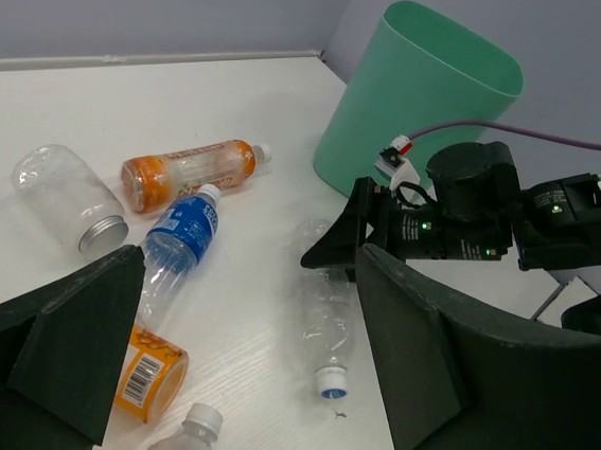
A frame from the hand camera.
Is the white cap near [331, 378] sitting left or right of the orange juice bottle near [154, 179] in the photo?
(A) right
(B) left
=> (A) right
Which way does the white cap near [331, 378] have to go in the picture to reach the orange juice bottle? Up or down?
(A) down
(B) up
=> (B) up
